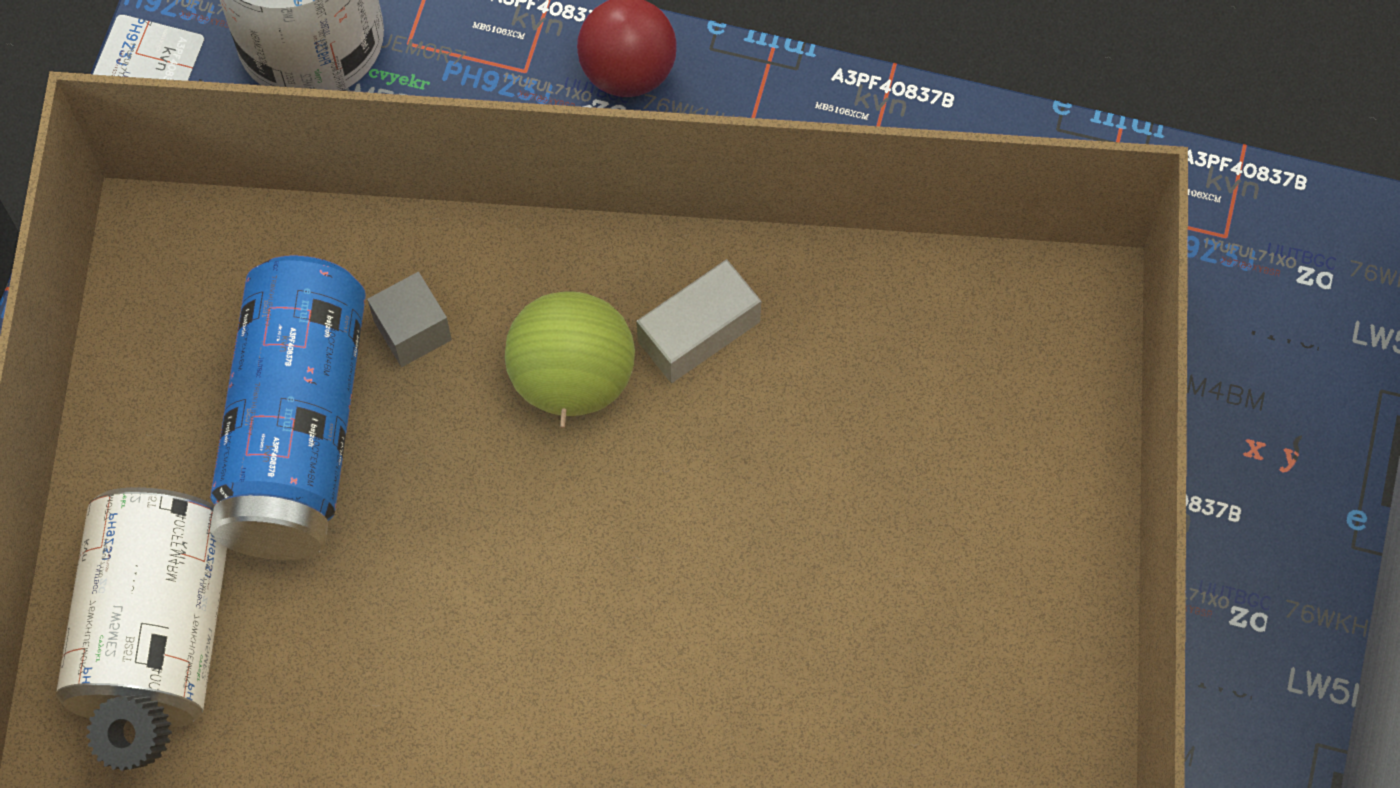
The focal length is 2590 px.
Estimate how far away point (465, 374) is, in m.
1.433
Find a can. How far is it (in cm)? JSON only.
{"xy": [143, 604], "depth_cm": 130.8}
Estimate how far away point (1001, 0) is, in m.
2.498
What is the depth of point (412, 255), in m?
1.459
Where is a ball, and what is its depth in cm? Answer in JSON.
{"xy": [626, 47], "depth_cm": 145.1}
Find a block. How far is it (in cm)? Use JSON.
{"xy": [410, 319], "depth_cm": 141.0}
